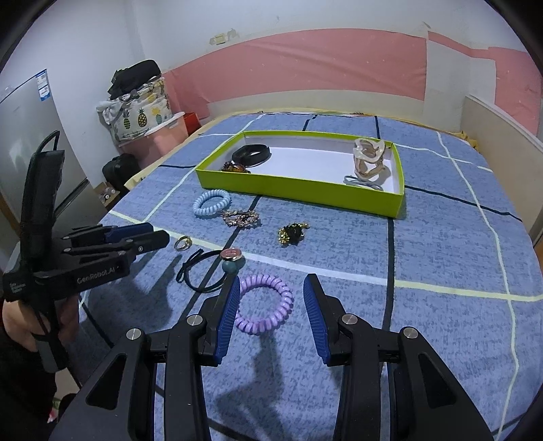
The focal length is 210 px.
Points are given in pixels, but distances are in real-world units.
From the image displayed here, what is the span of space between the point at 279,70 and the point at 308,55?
24.8cm

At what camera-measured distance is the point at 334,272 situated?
0.174 meters

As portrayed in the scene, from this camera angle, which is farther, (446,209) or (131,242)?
(446,209)

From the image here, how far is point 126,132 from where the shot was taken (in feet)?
3.610

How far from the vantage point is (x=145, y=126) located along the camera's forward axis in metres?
1.113

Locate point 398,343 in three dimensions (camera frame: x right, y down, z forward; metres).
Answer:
(0.051, 0.046, 0.062)

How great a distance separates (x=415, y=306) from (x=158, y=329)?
0.223 m

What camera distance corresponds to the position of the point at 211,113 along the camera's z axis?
64.45 inches

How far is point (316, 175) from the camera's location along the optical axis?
0.928 ft

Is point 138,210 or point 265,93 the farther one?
point 265,93

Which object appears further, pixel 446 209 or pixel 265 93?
pixel 265 93

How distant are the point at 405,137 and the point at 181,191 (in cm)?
45.7

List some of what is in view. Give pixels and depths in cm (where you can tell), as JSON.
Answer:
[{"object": "lime-green tray", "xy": [299, 190], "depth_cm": 23.5}, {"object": "pink bin", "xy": [163, 139], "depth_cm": 123.7}, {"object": "purple spiral tie", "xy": [265, 303]}, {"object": "pineapple-print bag", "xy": [136, 115], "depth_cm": 103.1}]

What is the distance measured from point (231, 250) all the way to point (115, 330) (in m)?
0.152

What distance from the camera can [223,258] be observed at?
0.185 metres

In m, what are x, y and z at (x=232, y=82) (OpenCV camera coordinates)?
(-0.302, -1.161, 1.359)

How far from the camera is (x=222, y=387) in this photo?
0.113m

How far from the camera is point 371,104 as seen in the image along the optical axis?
1105 mm
